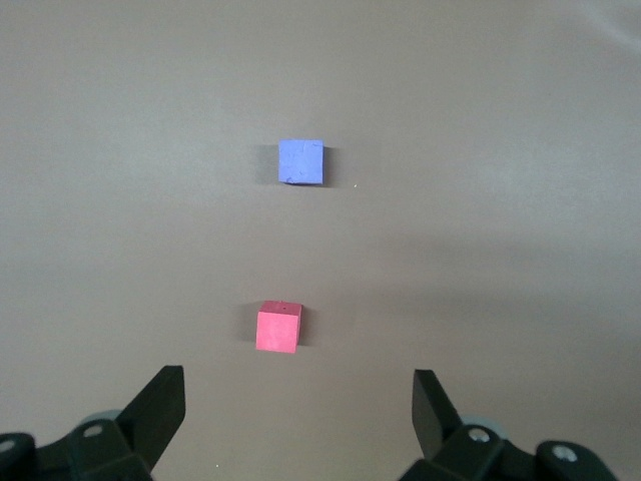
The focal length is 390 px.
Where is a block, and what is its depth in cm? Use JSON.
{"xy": [278, 318], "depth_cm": 57.1}
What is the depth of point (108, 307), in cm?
63.2
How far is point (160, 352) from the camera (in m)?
0.641
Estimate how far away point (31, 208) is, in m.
0.612
